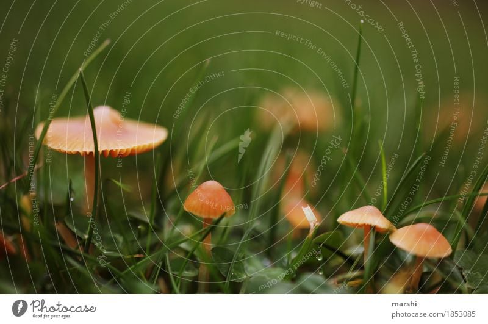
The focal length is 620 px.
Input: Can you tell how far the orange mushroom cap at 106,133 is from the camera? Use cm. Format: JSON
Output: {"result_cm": 17.2}
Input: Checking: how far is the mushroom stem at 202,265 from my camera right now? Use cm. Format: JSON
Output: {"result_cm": 16.3}
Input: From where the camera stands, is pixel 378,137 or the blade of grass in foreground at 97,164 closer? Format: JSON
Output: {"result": "blade of grass in foreground at 97,164"}
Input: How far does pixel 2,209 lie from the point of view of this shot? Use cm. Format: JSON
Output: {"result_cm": 17.0}
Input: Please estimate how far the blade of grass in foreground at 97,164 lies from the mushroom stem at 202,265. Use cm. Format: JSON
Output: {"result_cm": 3.8}
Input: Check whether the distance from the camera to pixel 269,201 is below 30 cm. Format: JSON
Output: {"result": true}
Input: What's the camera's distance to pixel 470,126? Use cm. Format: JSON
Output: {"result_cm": 23.6}
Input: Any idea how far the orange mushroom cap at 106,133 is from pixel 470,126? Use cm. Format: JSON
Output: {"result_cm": 14.0}
